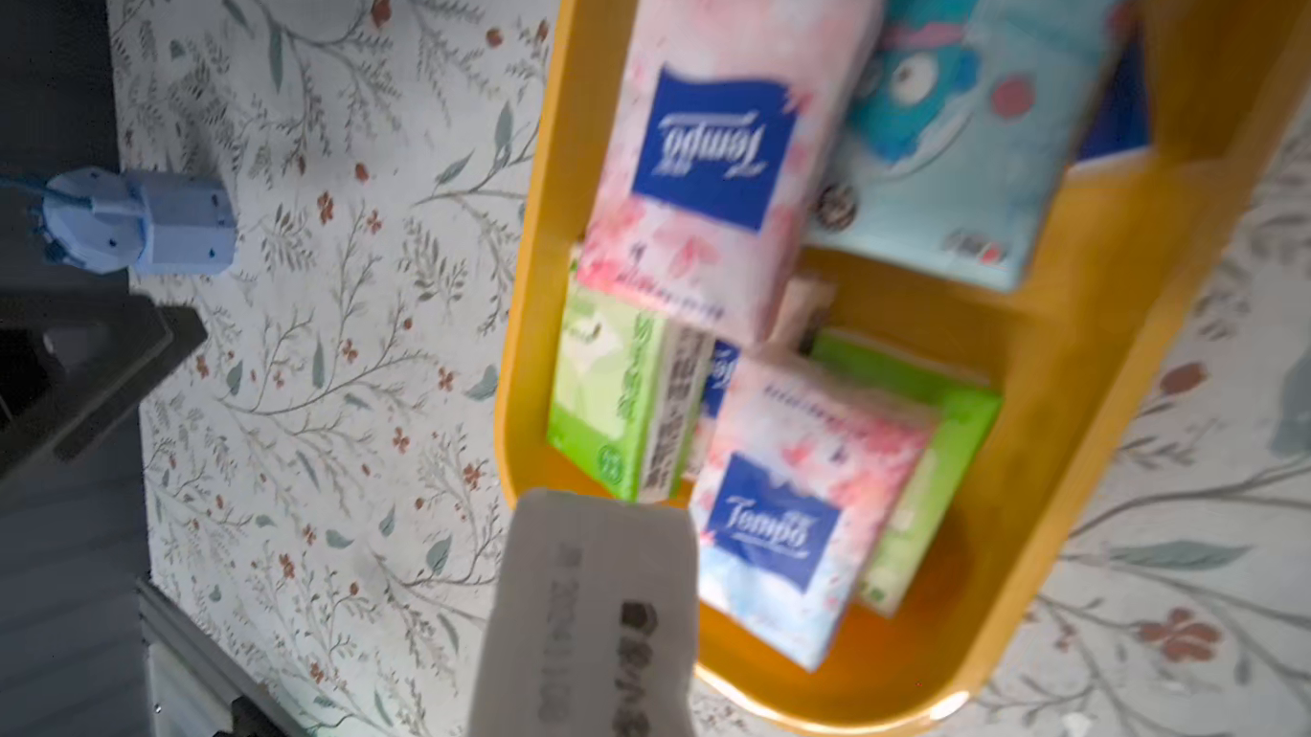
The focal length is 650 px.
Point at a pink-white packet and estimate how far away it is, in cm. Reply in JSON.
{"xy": [752, 44], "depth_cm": 14.1}
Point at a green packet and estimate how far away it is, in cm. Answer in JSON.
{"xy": [630, 359], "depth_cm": 20.1}
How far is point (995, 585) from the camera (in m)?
0.163
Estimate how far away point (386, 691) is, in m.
0.435
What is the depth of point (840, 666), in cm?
20.2
